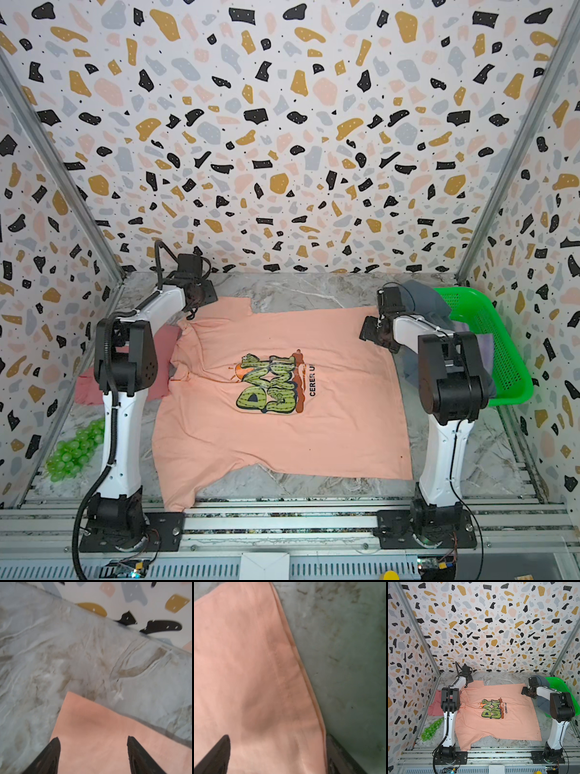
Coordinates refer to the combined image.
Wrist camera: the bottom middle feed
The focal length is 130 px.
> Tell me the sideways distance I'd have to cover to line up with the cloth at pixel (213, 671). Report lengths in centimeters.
left by 5 cm
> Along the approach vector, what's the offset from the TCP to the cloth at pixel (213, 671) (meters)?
0.04 m
